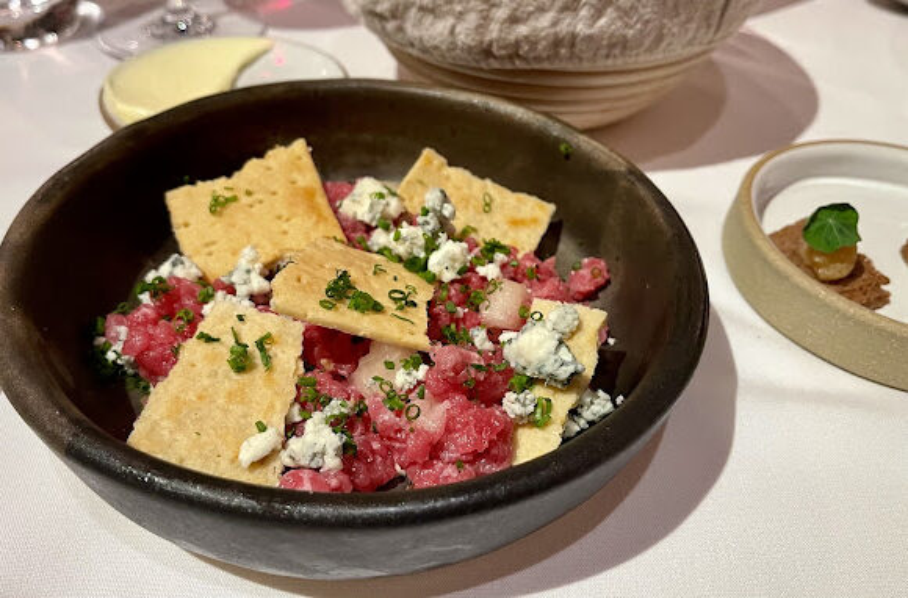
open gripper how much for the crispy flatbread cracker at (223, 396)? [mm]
About 39 mm
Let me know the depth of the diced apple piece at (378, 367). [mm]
About 344 mm
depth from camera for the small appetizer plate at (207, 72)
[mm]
About 466 mm
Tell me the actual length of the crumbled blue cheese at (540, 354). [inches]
About 1 in
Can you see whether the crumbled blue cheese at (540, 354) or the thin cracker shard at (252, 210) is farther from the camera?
The thin cracker shard
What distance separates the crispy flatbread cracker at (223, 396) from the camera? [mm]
About 326 mm
